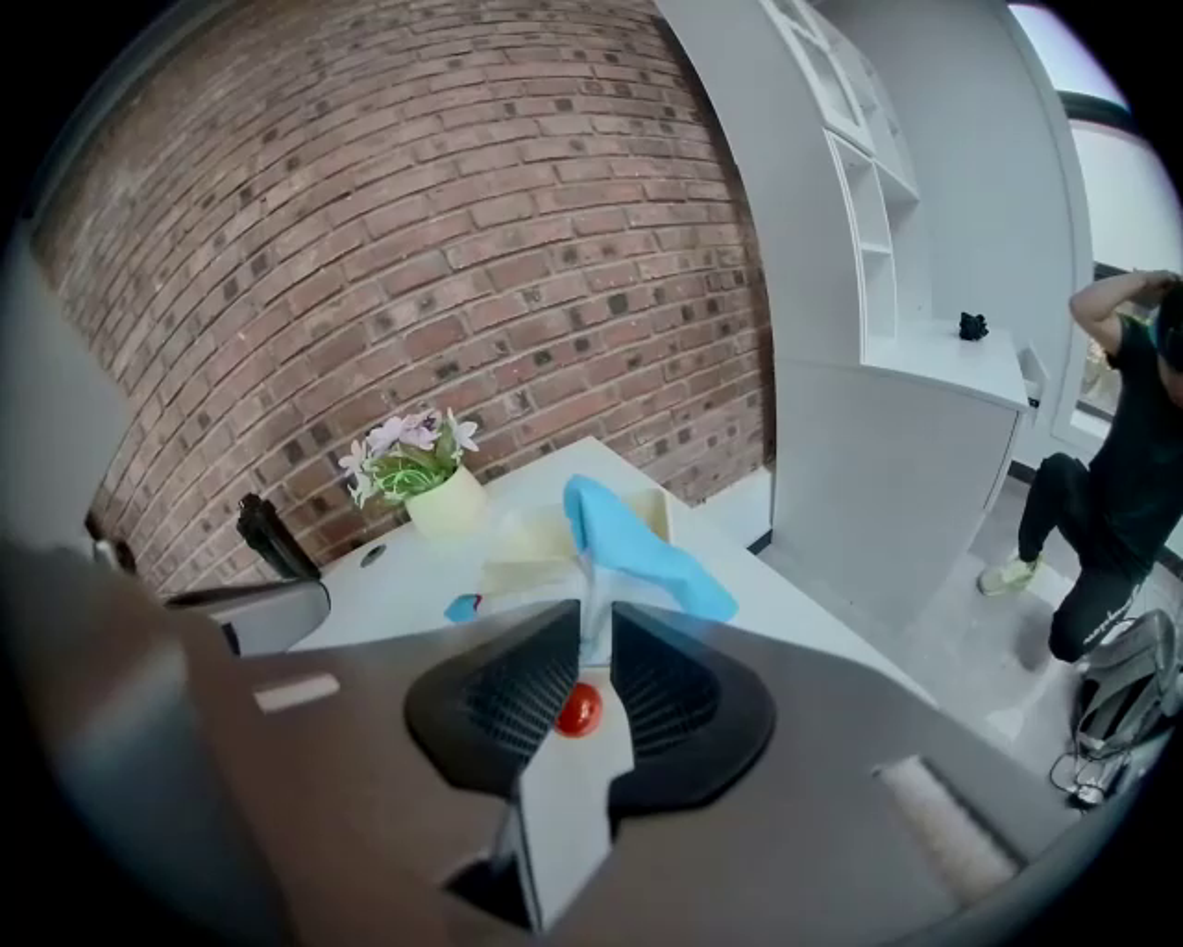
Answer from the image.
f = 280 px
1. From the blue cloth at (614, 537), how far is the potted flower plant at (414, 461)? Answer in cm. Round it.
38 centimetres
